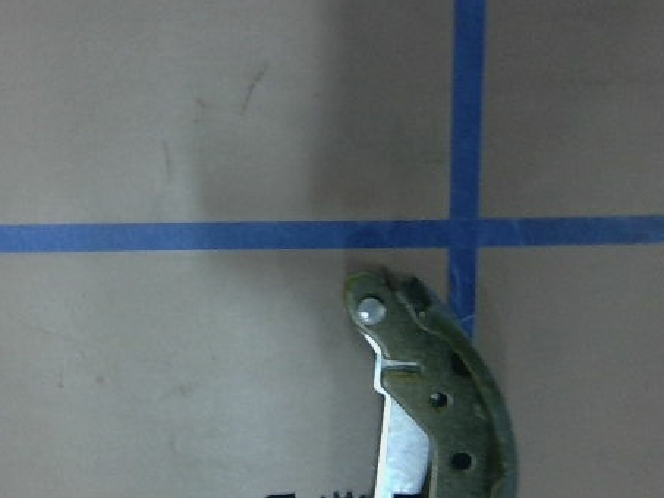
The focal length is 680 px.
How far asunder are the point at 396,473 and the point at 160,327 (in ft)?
0.334

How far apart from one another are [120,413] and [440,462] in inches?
4.71

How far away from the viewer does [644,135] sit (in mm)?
234

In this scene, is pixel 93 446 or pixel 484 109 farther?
pixel 93 446

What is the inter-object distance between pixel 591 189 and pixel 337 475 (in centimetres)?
13.9

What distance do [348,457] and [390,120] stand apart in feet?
0.416

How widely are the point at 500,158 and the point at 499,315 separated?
0.056 meters

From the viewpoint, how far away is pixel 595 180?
0.237 metres

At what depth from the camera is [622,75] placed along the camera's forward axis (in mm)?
229

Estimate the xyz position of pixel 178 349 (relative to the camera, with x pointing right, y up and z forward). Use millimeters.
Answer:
(-56, -37, 244)

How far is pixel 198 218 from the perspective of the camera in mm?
232

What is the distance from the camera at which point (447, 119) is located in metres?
0.229

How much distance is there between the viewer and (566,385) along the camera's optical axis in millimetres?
256

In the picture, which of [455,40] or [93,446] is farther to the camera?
[93,446]

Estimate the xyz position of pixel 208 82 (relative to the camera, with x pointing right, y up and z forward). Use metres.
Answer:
(-0.040, 0.054, 0.222)

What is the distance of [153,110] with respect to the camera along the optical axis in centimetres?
22.3

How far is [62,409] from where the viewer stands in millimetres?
247

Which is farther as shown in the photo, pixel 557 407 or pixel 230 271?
pixel 557 407

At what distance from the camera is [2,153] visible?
223mm

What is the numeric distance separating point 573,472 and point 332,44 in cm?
18.4

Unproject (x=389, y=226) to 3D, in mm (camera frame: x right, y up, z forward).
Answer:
(20, 8, 237)
